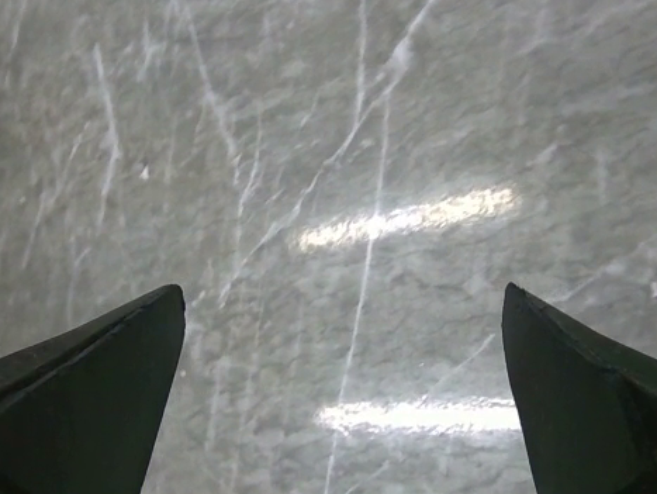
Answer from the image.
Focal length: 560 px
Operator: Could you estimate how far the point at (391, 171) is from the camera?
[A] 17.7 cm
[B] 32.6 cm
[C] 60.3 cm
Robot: [B]
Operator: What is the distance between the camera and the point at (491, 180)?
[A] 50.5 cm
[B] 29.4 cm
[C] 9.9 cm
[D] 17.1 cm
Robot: [B]
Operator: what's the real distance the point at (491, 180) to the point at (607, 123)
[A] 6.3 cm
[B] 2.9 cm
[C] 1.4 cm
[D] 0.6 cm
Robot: [A]
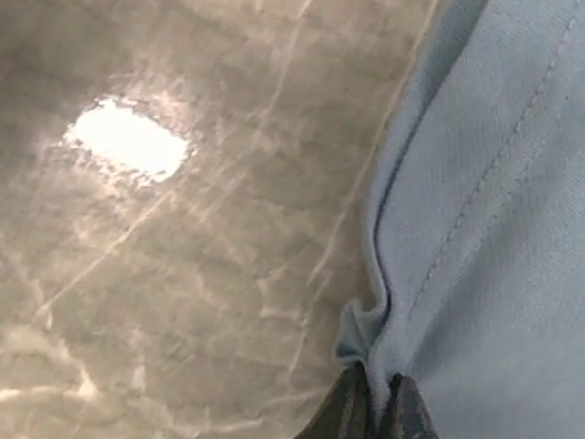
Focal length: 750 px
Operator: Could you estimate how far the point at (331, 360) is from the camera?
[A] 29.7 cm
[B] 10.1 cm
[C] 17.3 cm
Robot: [C]
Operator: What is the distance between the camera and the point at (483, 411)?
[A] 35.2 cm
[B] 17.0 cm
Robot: [B]
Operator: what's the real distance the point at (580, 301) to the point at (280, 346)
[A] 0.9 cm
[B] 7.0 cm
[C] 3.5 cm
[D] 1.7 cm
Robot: [B]
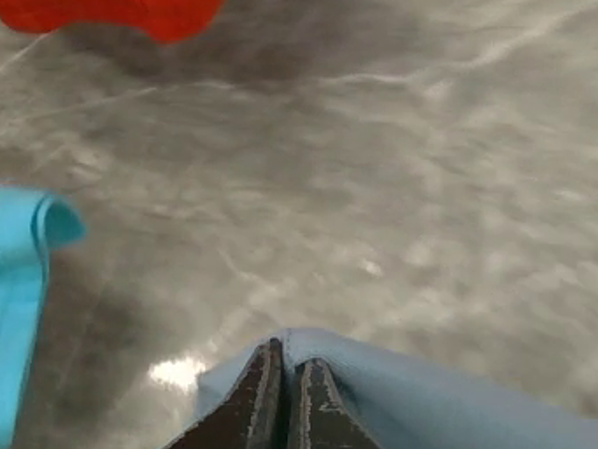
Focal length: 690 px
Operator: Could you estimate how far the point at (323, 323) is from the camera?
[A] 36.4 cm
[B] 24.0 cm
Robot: [A]
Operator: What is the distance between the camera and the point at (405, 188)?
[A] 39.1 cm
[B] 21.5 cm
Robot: [A]
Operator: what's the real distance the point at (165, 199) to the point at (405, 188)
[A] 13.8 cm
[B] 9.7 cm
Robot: [A]
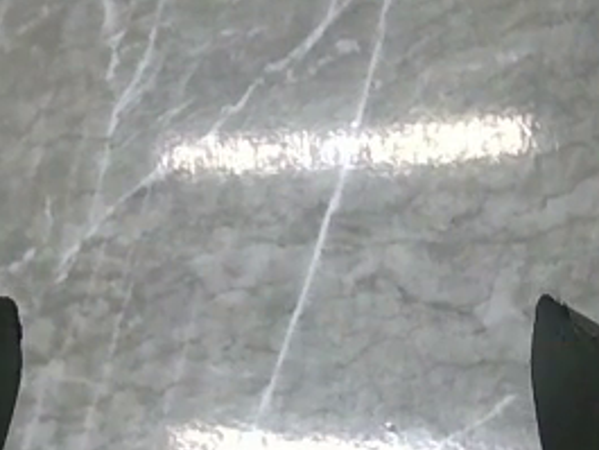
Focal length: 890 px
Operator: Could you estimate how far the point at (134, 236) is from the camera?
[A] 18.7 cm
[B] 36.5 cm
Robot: [B]
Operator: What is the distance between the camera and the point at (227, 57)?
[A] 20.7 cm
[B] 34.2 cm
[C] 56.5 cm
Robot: [B]
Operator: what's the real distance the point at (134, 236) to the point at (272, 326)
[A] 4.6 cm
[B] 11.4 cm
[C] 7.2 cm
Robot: [C]
